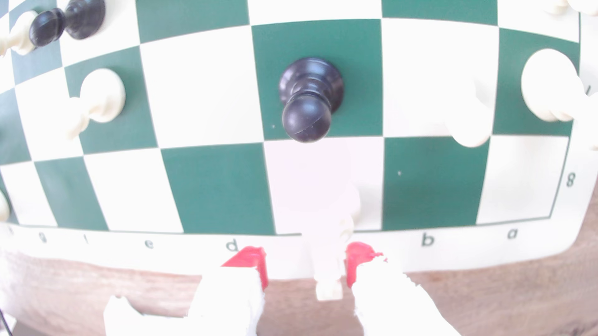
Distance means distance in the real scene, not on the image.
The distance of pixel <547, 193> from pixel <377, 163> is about 7.0 centimetres.
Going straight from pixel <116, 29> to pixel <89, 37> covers 1.3 centimetres.
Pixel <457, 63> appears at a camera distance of 10.2 centimetres.
